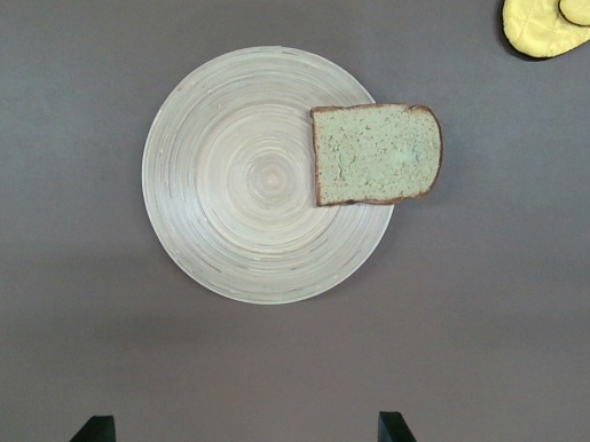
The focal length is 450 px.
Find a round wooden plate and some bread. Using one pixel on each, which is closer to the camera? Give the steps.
Round wooden plate: at (235, 203), depth ≈ 55.7 cm
Bread: at (377, 155), depth ≈ 49.6 cm
Compare the depths: 49.6 < 55.7
Answer: bread
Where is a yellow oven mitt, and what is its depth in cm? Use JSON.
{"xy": [566, 9], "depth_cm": 49.0}
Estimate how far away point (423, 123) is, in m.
0.47
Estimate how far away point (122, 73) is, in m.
0.54
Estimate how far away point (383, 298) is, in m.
0.58
